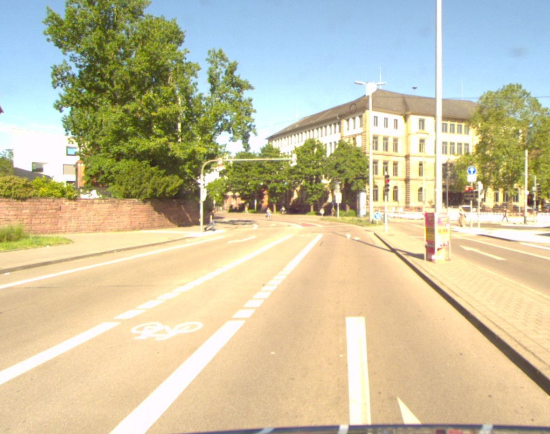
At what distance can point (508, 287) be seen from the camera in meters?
7.36

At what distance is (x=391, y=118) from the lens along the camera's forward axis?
7623 centimetres

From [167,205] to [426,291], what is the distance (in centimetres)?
2995

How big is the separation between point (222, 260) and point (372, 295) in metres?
7.76

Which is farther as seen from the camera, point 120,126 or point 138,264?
point 120,126

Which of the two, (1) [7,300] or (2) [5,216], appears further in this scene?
(2) [5,216]

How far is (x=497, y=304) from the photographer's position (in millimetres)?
6132

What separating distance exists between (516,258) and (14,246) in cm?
1880

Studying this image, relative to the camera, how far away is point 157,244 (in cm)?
2208

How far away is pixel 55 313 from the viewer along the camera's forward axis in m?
8.11

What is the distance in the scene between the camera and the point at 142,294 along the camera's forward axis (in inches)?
374

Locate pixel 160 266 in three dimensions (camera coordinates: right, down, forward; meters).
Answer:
(-3.37, 1.53, 14.01)

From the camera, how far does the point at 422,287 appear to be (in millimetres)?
8344

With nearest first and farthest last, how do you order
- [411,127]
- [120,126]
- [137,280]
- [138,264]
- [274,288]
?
[274,288] < [137,280] < [138,264] < [120,126] < [411,127]

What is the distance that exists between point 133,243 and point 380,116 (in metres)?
62.3

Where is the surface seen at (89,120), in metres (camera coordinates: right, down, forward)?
(-14.61, -7.98, 37.79)

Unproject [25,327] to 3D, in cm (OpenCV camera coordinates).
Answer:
(-366, 167, 721)

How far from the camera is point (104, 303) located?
28.8ft

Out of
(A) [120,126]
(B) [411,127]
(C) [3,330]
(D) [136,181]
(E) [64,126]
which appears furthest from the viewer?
(B) [411,127]

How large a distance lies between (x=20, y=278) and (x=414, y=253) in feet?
37.2

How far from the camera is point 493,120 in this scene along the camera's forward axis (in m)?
58.8

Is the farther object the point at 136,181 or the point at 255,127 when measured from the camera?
the point at 255,127

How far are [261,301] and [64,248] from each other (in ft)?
46.3
